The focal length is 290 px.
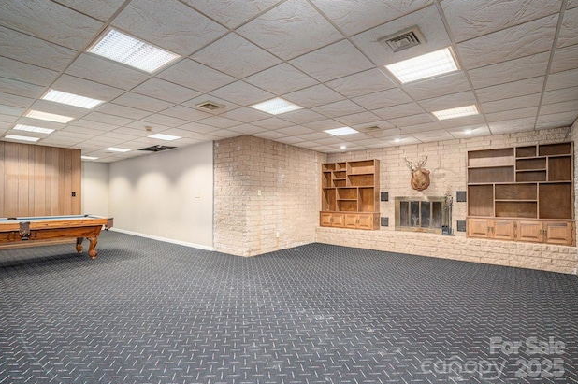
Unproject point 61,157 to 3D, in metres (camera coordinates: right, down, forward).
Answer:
(-6.65, -1.01, 8.34)

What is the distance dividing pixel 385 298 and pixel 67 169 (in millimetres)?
9362

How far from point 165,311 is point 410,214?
629 centimetres

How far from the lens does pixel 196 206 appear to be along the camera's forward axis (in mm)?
7573

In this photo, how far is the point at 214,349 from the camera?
8.27 feet

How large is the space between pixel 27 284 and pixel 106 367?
10.8ft

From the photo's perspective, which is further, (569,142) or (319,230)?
(319,230)

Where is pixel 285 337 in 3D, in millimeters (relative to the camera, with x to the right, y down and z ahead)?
(-31, 1411, 2762)

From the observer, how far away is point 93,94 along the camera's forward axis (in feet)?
13.0

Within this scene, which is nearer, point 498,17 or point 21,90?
point 498,17

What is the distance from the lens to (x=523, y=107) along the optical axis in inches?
176

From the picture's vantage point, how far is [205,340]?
2.69m

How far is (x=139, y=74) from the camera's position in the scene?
3.30 metres

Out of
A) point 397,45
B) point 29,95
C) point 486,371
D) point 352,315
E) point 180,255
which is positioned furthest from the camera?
point 180,255

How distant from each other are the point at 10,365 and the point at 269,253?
494 cm

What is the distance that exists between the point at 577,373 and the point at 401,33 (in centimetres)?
306

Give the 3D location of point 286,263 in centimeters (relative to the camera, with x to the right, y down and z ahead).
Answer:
(-5, 147, 592)

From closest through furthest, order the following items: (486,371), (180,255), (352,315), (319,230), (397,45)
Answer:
1. (486,371)
2. (397,45)
3. (352,315)
4. (180,255)
5. (319,230)

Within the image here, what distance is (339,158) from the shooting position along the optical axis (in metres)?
8.91

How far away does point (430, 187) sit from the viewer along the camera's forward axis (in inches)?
286

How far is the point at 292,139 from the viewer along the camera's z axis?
7015mm

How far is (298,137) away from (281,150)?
0.86 metres

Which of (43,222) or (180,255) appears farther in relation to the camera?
(180,255)
